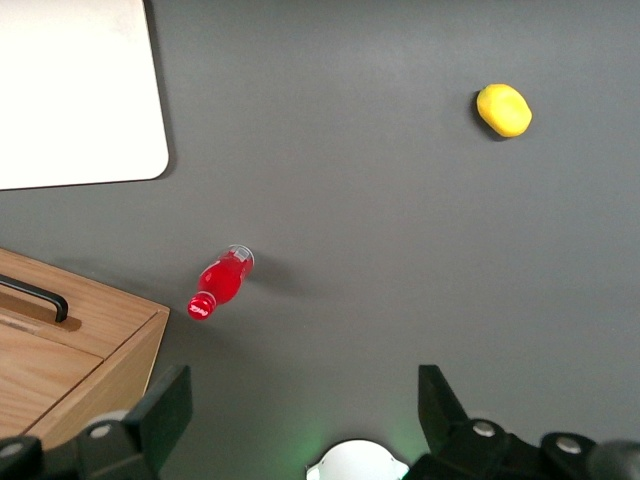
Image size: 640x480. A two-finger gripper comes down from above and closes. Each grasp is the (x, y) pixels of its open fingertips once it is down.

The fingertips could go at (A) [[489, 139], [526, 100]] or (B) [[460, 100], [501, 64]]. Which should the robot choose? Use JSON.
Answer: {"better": "A", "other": "misses"}

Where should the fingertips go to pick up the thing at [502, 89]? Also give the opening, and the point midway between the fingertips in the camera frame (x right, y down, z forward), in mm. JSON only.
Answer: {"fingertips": [[477, 131], [522, 89]], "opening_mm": 81, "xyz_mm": [246, -183, 539]}

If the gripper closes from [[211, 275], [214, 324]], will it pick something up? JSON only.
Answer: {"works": true}

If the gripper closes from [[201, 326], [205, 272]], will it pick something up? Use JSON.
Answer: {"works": true}

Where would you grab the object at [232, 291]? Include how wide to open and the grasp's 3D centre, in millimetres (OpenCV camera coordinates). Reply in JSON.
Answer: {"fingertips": [[190, 273], [231, 316]], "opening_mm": 72, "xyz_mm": [-137, 66, 467]}

